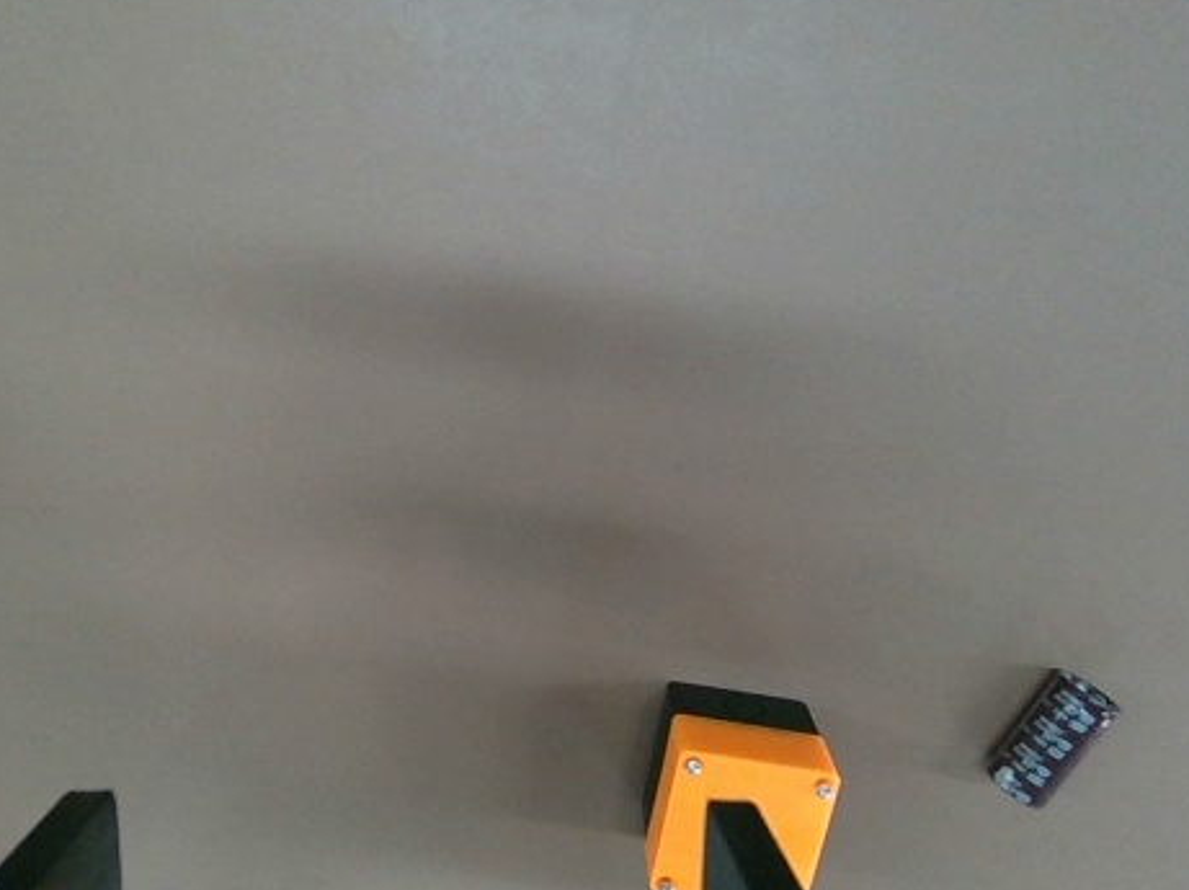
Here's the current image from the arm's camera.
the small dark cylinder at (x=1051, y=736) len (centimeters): 6
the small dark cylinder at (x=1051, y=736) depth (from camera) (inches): 18
